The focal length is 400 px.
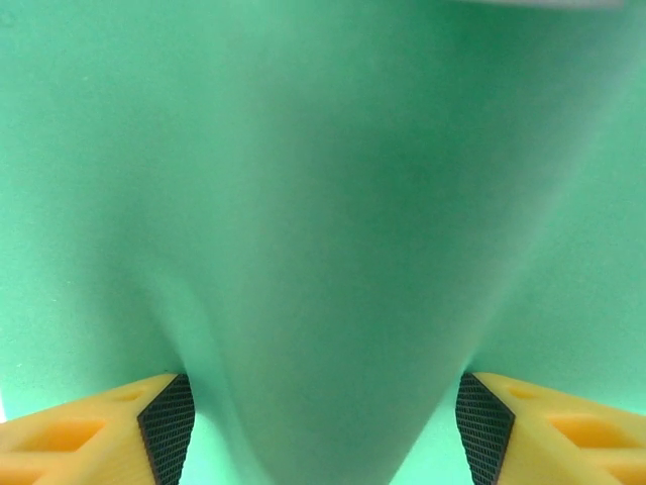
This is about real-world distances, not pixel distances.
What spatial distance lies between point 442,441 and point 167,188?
3.50 inches

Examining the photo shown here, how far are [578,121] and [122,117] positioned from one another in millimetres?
73

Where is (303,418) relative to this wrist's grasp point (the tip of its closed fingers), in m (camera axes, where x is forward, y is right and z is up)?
(0.003, -0.005, -0.007)

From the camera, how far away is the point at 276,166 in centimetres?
6.8

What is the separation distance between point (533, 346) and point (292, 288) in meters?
0.05

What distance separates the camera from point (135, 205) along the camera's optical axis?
0.07 metres

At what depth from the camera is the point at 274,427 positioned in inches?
3.85

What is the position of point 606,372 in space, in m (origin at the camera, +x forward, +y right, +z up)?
(0.088, 0.064, -0.029)

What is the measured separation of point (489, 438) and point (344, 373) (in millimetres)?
32

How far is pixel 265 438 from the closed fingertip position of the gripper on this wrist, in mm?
21

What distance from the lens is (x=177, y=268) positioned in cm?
7.7

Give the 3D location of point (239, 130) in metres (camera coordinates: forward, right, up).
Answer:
(0.065, -0.013, 0.018)

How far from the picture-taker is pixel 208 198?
2.77 inches

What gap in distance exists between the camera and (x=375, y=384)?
0.296 feet

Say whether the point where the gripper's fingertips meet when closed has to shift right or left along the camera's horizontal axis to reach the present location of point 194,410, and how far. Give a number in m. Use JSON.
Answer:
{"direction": "left", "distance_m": 0.032}

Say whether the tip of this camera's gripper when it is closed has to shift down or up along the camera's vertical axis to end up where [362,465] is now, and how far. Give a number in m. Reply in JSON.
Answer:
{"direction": "down", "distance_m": 0.024}

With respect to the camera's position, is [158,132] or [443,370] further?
[443,370]

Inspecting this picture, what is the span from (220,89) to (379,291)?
47mm

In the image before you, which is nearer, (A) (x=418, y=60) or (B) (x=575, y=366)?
(A) (x=418, y=60)

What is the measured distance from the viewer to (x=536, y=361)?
0.285ft

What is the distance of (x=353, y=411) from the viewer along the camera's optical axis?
94mm

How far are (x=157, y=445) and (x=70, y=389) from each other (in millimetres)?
30

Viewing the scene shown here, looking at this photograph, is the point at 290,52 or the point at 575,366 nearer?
the point at 290,52

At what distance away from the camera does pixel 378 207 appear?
7.1cm

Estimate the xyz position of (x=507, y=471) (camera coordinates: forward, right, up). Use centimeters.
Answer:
(7.2, 3.5, -4.2)
